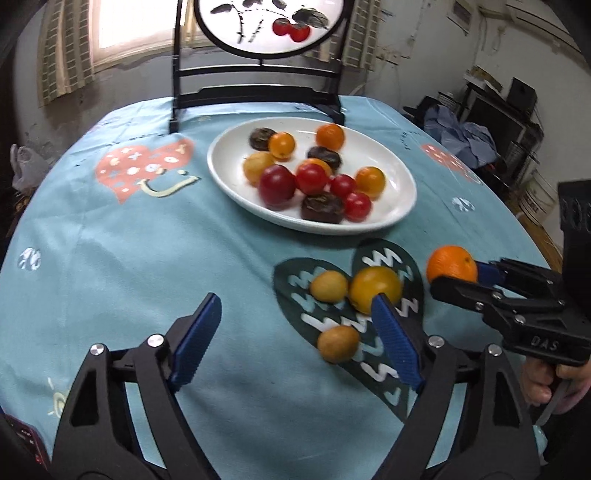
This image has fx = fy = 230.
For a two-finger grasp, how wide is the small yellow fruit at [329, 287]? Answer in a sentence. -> Width-wise, the small yellow fruit at [329, 287] comes in at 28 millimetres.
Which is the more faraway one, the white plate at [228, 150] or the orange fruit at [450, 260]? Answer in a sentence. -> As for the white plate at [228, 150] and the orange fruit at [450, 260], the farther away is the white plate.
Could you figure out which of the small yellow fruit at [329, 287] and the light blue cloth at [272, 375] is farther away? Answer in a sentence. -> Given the small yellow fruit at [329, 287] and the light blue cloth at [272, 375], the farther one from the lens is the small yellow fruit.
